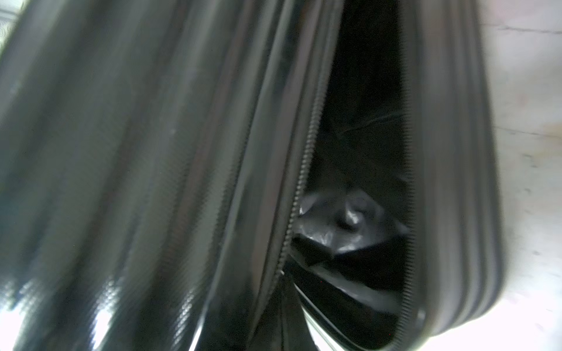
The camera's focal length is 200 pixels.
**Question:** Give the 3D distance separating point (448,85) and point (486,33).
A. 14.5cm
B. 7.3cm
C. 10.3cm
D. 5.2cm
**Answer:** C

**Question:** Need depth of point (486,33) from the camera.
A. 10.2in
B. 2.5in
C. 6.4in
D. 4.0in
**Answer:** C

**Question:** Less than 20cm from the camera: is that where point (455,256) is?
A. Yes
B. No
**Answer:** A

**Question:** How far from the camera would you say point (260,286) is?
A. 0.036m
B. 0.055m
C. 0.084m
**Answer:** C

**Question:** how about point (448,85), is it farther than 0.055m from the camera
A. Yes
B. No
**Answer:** A

